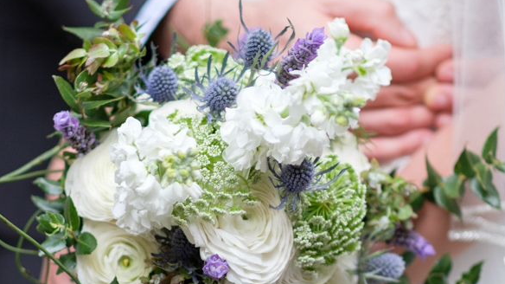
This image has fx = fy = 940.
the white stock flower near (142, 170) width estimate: 5 cm.
